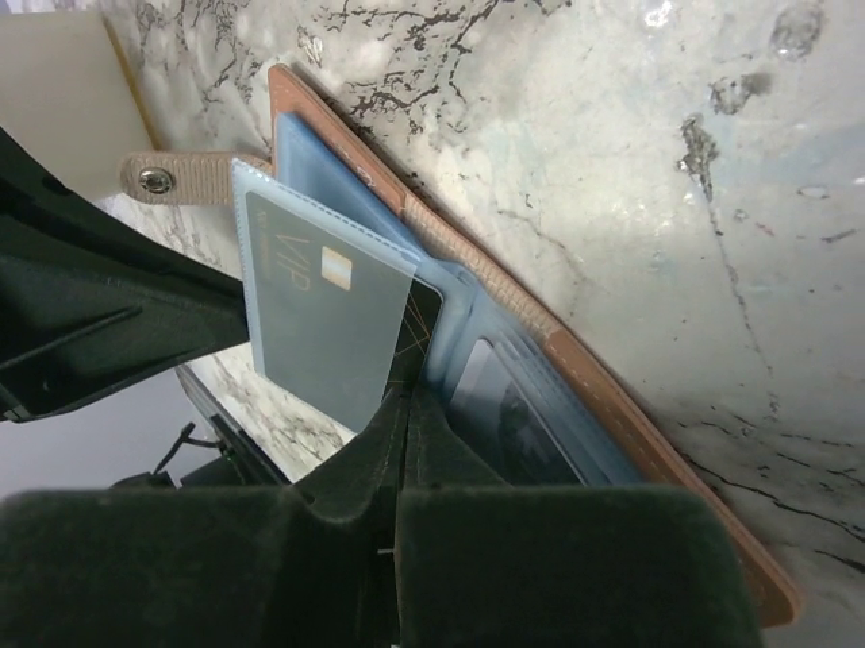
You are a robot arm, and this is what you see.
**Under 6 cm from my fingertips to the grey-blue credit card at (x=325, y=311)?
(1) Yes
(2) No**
1

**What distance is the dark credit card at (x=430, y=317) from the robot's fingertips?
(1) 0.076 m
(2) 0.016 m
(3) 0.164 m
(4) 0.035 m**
4

